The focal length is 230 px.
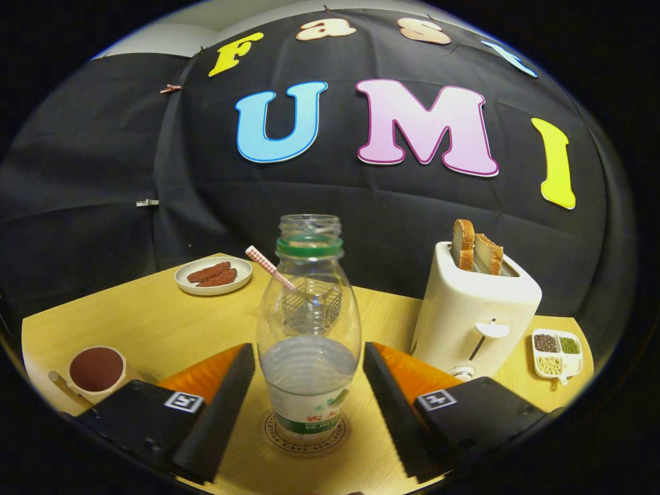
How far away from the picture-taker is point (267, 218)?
0.66 metres

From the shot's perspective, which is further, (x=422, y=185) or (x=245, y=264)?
(x=245, y=264)

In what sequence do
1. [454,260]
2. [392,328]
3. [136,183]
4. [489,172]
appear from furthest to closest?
1. [136,183]
2. [489,172]
3. [392,328]
4. [454,260]

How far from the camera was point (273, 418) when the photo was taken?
151 mm

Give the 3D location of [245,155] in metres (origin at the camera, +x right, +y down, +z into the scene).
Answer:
(-0.263, -0.343, 0.633)

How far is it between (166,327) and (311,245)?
37.9 cm

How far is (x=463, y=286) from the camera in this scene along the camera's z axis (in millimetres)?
172

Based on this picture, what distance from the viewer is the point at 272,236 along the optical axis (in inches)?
26.25

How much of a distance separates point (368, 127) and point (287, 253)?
0.52 meters

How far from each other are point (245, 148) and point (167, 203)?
52.7 cm

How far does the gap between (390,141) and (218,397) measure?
1.888 feet

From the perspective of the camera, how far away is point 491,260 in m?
0.21

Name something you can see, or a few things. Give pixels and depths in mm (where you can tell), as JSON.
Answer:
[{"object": "white toaster", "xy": [474, 313], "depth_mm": 162}, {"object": "checked straw", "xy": [271, 268]}, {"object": "round coaster", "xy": [306, 447]}, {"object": "clear ribbed cup", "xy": [316, 302]}, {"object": "white plate", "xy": [213, 276], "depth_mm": 500}, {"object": "pale wooden table", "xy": [154, 322], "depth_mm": 304}]

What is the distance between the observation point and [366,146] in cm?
49.3

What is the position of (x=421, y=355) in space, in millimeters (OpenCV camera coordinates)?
(105, 136, 209)

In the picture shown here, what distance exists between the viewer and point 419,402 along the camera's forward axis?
6.2 cm

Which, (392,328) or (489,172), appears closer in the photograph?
(392,328)

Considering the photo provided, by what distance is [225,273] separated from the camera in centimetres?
51.9
